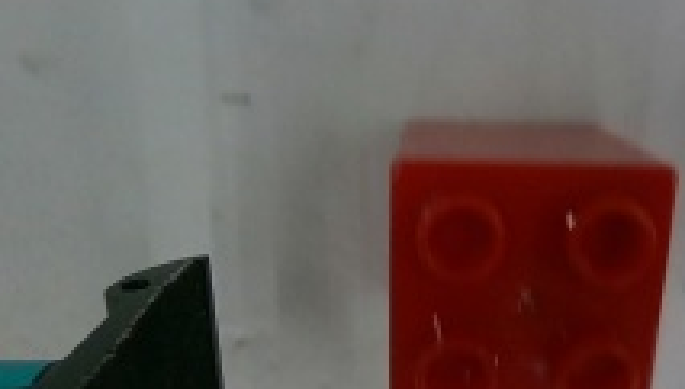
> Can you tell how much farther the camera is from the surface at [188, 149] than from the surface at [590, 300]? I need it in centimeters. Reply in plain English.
by 4.7 centimetres
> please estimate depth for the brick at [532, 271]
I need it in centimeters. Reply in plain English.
About 7.3 centimetres from the camera.
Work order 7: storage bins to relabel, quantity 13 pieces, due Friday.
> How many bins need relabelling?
13 pieces
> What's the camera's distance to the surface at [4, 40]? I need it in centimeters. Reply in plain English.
12.0 centimetres or so.
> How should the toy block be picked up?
Grip it squarely by two opposite flat sides and lift it straight up.
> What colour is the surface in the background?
The background surface is grey.
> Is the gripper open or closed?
Only one dark finger is clearly in view, but it looks open, with nothing held against it.
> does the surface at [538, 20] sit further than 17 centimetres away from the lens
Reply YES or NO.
NO
